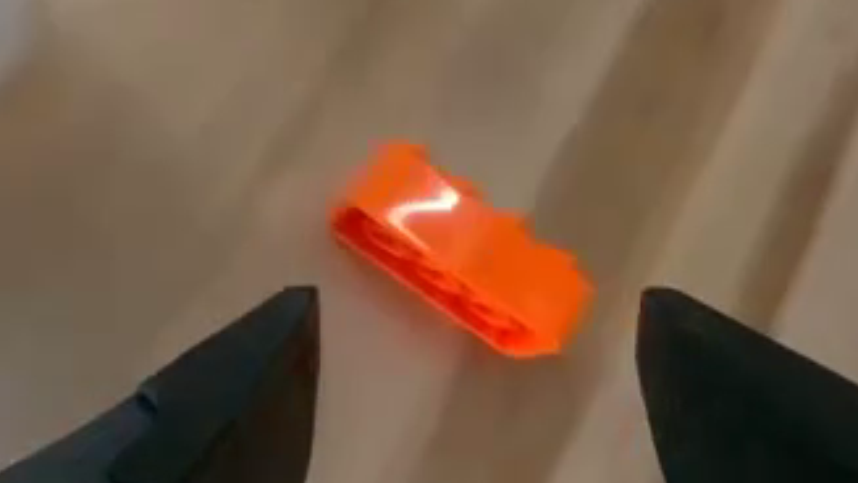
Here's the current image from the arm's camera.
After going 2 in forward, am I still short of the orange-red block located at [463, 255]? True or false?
True
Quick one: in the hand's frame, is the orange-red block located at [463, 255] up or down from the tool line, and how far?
1.3 in down
